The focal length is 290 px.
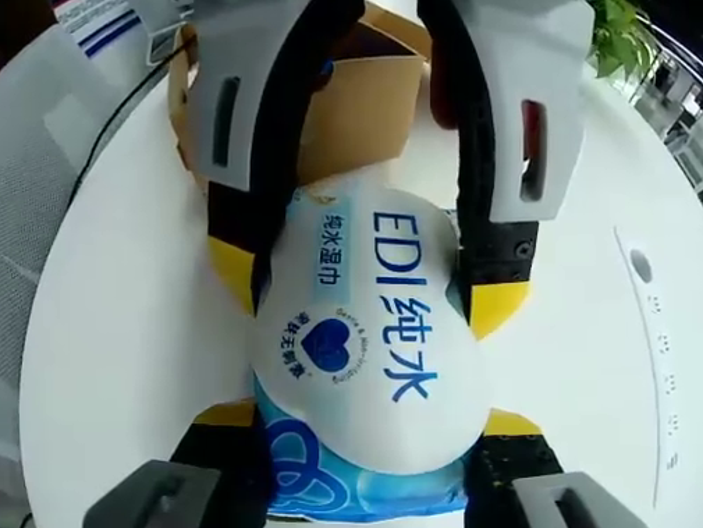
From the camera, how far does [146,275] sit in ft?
0.548

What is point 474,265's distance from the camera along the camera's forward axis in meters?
0.080

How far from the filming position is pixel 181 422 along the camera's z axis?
0.413 feet

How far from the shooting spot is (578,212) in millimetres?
218

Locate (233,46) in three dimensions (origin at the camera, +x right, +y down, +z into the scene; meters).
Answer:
(-0.030, -0.054, 0.054)

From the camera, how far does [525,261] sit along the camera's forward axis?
7.6 centimetres

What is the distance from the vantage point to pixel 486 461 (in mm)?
60

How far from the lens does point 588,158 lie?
0.272m

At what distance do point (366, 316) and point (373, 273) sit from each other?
0.052 feet

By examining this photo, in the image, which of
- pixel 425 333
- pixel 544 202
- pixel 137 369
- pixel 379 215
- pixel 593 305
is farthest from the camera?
pixel 593 305

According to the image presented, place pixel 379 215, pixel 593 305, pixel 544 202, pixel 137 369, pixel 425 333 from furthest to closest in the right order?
1. pixel 593 305
2. pixel 137 369
3. pixel 379 215
4. pixel 425 333
5. pixel 544 202

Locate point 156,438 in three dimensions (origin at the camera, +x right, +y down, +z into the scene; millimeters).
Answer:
(-113, 98, 119)

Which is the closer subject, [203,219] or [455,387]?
[455,387]

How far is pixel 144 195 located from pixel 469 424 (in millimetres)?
268

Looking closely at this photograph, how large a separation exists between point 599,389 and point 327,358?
0.666ft

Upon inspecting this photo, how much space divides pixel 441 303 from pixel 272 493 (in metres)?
0.081

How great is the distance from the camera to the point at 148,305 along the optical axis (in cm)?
15.7

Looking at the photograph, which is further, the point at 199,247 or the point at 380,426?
the point at 199,247

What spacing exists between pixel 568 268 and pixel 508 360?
10.1 centimetres

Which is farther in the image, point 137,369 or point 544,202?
point 137,369

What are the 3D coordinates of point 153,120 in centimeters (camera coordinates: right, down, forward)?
(-23.3, -16.7, 25.7)

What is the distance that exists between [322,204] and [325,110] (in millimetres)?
79

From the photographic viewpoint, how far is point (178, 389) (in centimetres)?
13.5
